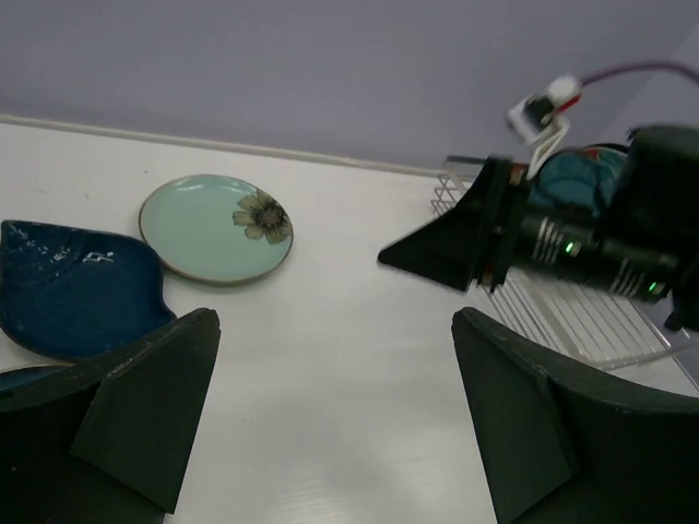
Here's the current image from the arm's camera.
Input: If you measured straight from the dark flower located at (263, 218) to the dish rack located at (590, 321) with a ruler, what would you get?
(a) 13 centimetres
(b) 27 centimetres
(c) 6 centimetres
(d) 57 centimetres
Output: (d) 57 centimetres
Input: camera to the dark flower located at (263, 218) distance pls
(a) 61 centimetres
(b) 14 centimetres
(c) 128 centimetres
(d) 29 centimetres
Output: (a) 61 centimetres
Input: From this vantage point, how far off is the dish rack located at (590, 321)?
(a) 149 centimetres
(b) 73 centimetres
(c) 35 centimetres
Output: (b) 73 centimetres
Input: Tell me the distance from the viewpoint to the surface at (54, 112).
(a) 62 centimetres
(b) 90 centimetres
Output: (a) 62 centimetres
Input: Find the depth of the surface at (63, 421).
(a) 7 centimetres
(b) 4 centimetres
Output: (a) 7 centimetres
Input: The surface at (251, 459) or the surface at (341, 50), farther from camera?
(a) the surface at (251, 459)
(b) the surface at (341, 50)
Output: (b) the surface at (341, 50)
Input: Estimate depth: the surface at (394, 340).
(a) 33 centimetres
(b) 56 centimetres
Output: (b) 56 centimetres
